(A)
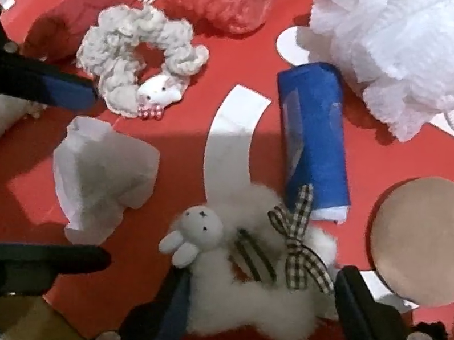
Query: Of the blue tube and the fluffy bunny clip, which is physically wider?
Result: The blue tube.
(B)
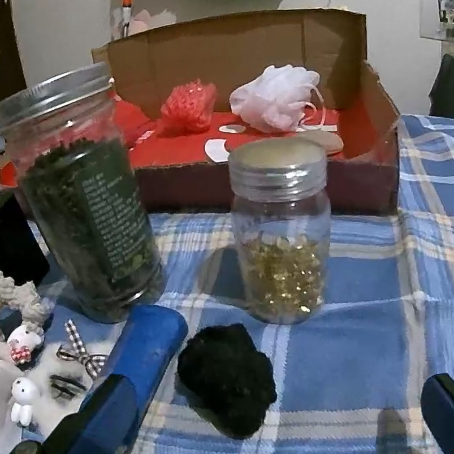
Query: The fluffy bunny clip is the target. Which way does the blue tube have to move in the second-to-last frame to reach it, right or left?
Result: Left.
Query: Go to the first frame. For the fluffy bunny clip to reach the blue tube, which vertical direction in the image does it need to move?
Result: Up.
